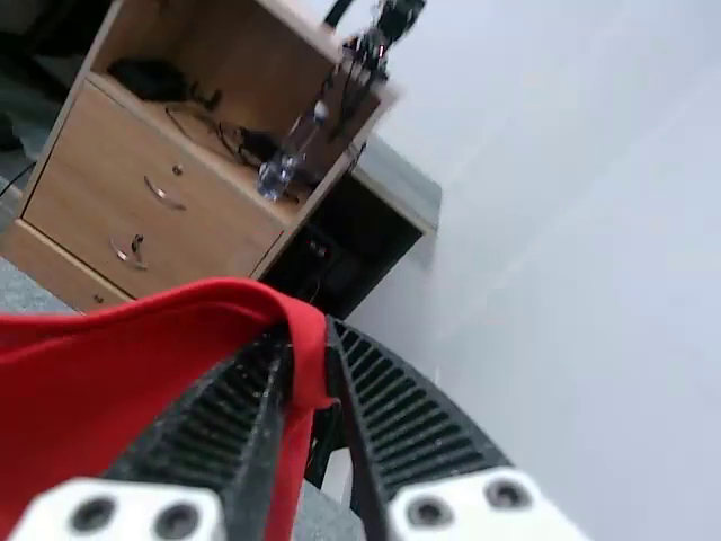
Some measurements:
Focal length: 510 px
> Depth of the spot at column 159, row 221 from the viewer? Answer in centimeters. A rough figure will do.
103
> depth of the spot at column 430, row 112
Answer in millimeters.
1672
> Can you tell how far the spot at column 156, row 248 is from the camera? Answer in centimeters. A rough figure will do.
106
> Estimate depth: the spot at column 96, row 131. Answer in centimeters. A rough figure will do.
97
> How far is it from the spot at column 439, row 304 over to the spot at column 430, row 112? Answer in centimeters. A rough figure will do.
65
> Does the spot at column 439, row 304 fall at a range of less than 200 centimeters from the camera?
Yes.
